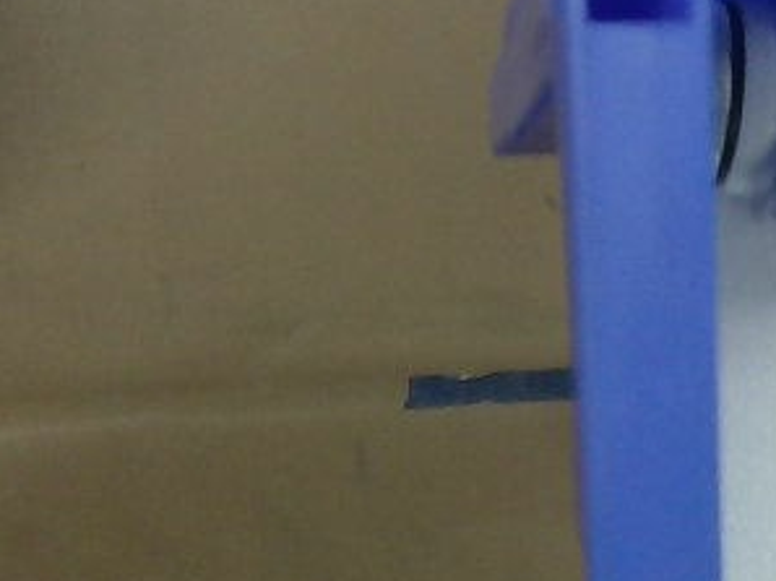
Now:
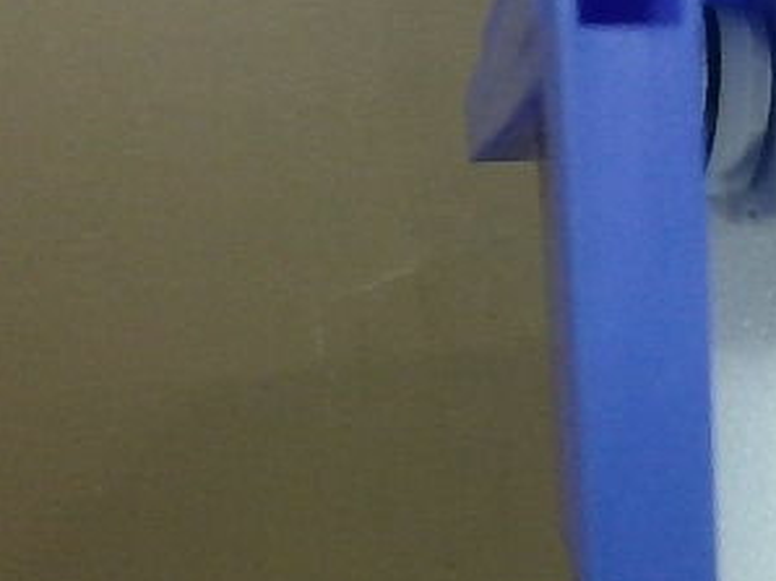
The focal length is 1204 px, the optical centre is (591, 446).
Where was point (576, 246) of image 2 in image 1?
moved
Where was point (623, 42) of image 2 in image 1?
moved
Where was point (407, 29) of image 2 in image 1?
out of view
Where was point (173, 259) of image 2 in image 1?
out of view
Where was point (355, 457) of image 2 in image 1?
out of view
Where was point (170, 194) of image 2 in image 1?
out of view
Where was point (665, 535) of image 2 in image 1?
moved
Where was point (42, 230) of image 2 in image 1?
out of view
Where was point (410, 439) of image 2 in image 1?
out of view
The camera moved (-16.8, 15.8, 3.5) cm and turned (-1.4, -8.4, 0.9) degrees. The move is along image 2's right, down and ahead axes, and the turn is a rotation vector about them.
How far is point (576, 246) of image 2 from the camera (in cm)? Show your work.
In image 1: it moved, so can't triangulate
Depth ≈ 9.2 cm
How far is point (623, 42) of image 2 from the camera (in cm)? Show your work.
In image 1: it moved, so can't triangulate
Depth ≈ 9.0 cm
